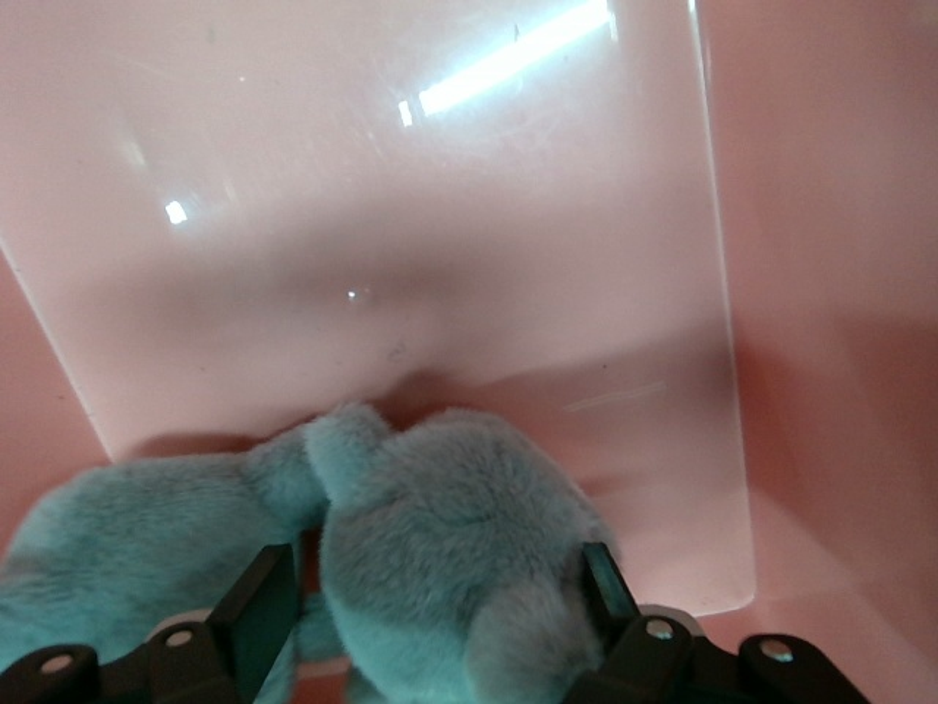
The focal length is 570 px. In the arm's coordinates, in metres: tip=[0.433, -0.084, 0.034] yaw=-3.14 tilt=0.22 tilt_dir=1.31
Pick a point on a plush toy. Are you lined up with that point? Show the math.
Plush toy: pixel (458, 528)
Where the gripper would land: (435, 560)
Error right in the image ≈ 0.008 m
Error up in the image ≈ 0.026 m
Image right, in the arm's axes = (cos(yaw), sin(yaw)) = (cos(-3.14), sin(-3.14)) = (-1.000, -0.002)
Image up, in the arm's axes = (-sin(yaw), cos(yaw)) = (0.002, -1.000)
Move = error right × image right + error up × image up = 0.008 × (-1.000, -0.002) + 0.026 × (0.002, -1.000) = (-0.008, -0.026) m
Goal = tip + move = (0.433, -0.084) + (-0.008, -0.026) = (0.425, -0.110) m
Distance to move = √((-0.008)² + (-0.026)²) = 0.027 m
Lined up (within 0.02 m)? 0.027 ≥ 0.02, so no
